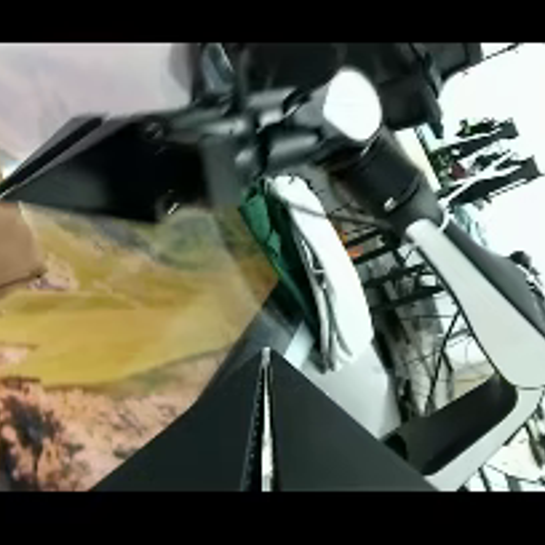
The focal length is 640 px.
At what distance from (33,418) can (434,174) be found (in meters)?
2.851

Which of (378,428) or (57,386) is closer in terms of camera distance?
(57,386)

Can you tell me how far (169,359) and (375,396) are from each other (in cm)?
60.5

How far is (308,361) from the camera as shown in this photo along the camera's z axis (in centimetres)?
99.3

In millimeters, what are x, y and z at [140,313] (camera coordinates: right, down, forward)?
(-139, 44, 674)

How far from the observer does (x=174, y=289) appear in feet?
2.471

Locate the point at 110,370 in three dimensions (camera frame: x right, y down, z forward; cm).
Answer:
(-15.0, 9.1, 59.4)

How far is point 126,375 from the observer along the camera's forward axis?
0.610 metres

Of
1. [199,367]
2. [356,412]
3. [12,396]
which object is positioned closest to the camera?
[12,396]

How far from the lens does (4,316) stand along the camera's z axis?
510 mm

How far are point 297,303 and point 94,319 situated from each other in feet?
1.519

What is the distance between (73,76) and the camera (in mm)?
756

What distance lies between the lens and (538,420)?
3.003m

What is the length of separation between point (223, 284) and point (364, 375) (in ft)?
1.430

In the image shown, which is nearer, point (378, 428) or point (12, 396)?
point (12, 396)

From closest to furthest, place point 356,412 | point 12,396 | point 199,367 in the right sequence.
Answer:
point 12,396
point 199,367
point 356,412

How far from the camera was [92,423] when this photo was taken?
1.777 ft

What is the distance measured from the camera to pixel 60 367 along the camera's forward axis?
0.538m

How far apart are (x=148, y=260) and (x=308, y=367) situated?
0.356 meters

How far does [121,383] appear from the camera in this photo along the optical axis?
23.53 inches

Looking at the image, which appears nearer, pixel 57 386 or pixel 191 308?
pixel 57 386

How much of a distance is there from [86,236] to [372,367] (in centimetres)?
73.3

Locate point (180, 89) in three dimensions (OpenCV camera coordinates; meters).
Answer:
(-0.145, -0.289, 1.013)
